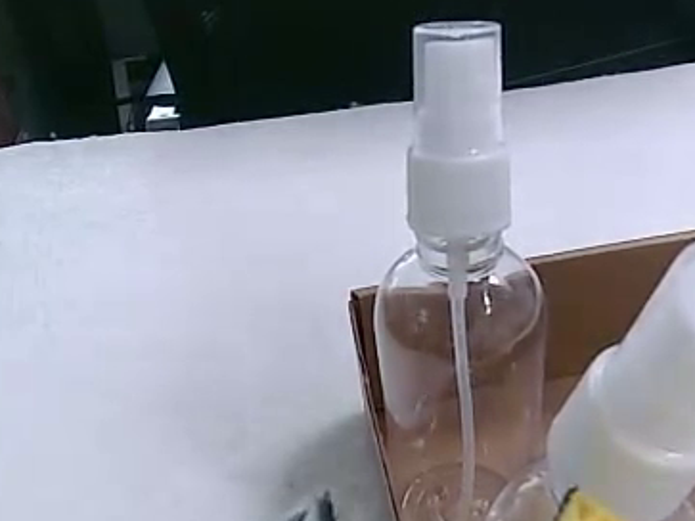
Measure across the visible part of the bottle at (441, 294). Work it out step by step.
Physical span: about 4.1 cm
Endpoints: (378, 294), (542, 294)
Apparent span = 542 - 378 = 164 px
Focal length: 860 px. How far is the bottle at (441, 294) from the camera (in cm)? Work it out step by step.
Distance = focal length * physical span / apparent span = 860 * 4.1 / 164 = 21.5 cm
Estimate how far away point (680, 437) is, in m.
0.127
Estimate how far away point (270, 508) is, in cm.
28.4
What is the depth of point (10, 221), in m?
0.424
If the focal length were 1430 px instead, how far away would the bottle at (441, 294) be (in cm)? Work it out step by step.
Distance = focal length * physical span / apparent span = 1430 * 4.1 / 164 = 35.7 cm
